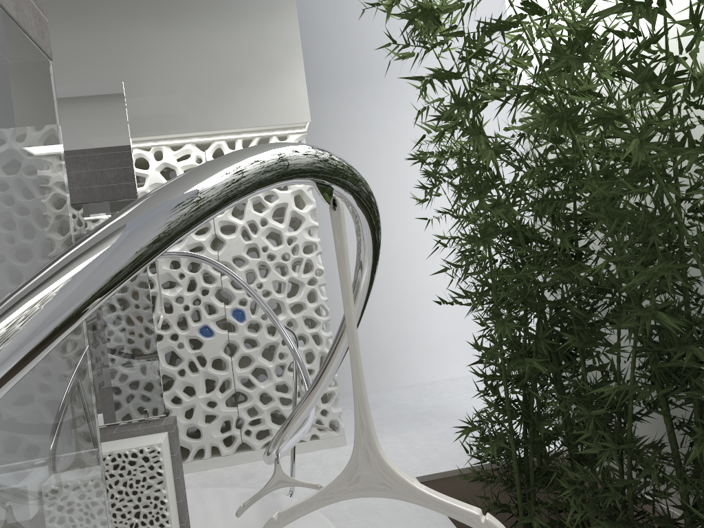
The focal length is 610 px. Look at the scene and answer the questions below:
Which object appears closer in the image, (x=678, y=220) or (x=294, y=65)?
(x=678, y=220)

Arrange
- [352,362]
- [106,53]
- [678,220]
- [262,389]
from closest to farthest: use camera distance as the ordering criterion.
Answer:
1. [352,362]
2. [678,220]
3. [106,53]
4. [262,389]

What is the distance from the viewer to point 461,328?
8595mm

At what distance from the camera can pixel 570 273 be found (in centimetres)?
308

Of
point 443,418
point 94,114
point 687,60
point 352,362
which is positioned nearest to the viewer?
point 352,362

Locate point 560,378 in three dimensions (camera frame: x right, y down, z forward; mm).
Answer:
(1226, 672, 3581)

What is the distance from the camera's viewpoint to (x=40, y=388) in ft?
4.96

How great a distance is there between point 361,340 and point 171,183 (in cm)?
780

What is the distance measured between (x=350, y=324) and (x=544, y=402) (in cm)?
396

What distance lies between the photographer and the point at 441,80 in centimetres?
312

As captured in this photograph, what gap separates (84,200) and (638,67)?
9.61ft

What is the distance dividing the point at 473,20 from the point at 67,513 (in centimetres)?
861

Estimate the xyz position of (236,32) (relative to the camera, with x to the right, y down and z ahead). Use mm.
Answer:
(-1043, -2095, 5521)

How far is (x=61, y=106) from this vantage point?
139 inches

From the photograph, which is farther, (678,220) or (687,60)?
(687,60)

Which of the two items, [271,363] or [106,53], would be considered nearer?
[106,53]

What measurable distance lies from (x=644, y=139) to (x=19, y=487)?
2161 mm

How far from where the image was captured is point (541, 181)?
3602 millimetres

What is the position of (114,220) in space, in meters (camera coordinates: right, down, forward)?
(-0.23, -0.04, 0.59)

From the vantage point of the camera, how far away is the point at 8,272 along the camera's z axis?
141 centimetres

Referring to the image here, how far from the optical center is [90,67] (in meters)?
5.31

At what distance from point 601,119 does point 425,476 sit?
338 centimetres

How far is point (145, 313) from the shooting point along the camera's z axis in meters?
3.57
